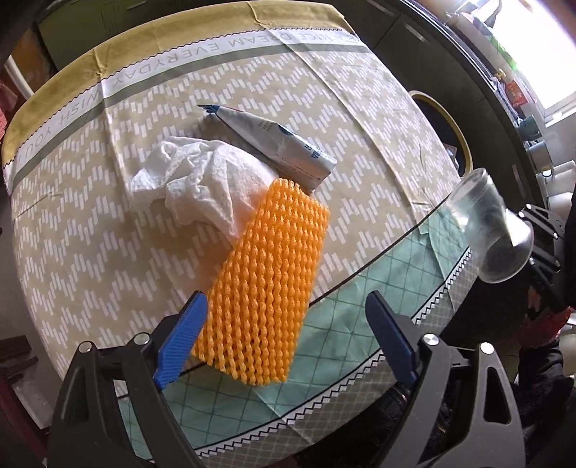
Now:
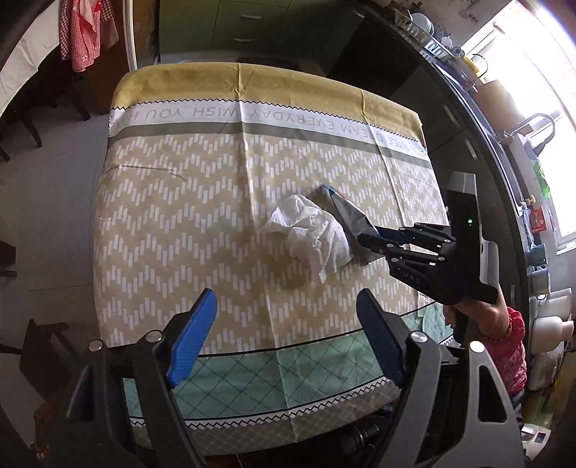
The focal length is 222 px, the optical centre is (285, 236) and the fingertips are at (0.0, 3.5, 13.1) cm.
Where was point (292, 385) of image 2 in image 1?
[270, 390]
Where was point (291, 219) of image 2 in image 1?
[161, 175]
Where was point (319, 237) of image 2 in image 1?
[199, 180]
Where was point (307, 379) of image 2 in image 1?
[288, 377]
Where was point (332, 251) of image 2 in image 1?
[233, 192]
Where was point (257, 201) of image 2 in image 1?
[130, 174]
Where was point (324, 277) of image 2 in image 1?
[242, 232]
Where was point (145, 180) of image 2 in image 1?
[35, 217]
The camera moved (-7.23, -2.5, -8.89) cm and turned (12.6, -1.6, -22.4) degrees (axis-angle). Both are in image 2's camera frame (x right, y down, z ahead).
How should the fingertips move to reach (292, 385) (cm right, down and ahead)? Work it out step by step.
Match in image 1: (270, 390)
Lens distortion: too large to triangulate
Depth by eye ≈ 21.5 cm
Right of the camera ≈ 0.8 cm
Down from the camera ≈ 17.3 cm
From the fingertips = (right, down, depth) - fingertips = (0.8, 17.3, 21.5) - (0.0, 3.5, 13.1) = (0.8, 13.8, 8.4) cm
Between the fingers? no
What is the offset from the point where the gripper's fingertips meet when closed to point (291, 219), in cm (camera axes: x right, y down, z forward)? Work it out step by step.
Match in image 1: (161, 175)
Lens distortion: too large to triangulate
Depth by eye ≈ 23.5 cm
Right of the camera = (x - centre x) * depth / focal length = (291 - 285) * 23.5 / 222 = 0.6 cm
Down from the camera = (y - centre y) * depth / focal length = (219 - 236) * 23.5 / 222 = -1.8 cm
From the fingertips = (right, down, depth) - fingertips = (0.6, -1.8, 23.5) - (0.0, 3.5, 13.1) = (0.6, -5.3, 10.4) cm
Between the fingers? no
